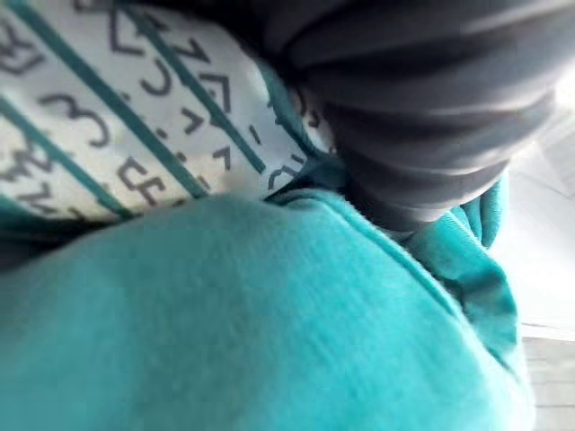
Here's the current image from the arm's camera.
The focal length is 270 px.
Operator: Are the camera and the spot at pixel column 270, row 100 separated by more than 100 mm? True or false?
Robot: False.
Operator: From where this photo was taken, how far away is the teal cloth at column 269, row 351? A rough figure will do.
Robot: 48 mm, roughly.
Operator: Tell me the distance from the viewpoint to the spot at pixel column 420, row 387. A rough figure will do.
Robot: 43 mm from the camera.
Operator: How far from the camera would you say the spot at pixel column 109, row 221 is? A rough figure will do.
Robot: Estimated at 55 mm.
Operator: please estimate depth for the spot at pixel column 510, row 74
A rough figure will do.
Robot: 43 mm.
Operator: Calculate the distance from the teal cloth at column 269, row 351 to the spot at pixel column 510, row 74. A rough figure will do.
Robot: approx 61 mm
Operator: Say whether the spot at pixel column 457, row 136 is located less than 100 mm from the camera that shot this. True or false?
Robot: True.
